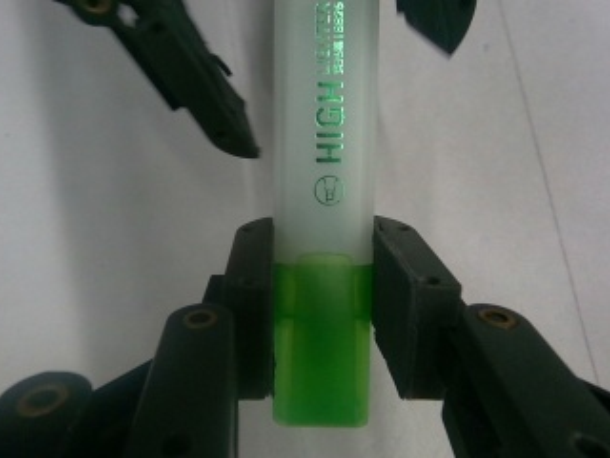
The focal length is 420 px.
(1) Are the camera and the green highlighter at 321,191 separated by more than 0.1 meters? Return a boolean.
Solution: False
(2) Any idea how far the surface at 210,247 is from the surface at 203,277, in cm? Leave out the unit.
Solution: 1.0
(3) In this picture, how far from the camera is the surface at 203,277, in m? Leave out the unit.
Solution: 0.134
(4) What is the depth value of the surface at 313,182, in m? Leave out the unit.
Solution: 0.079
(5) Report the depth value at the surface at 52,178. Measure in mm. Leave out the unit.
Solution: 139
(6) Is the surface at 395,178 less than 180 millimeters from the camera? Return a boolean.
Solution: True
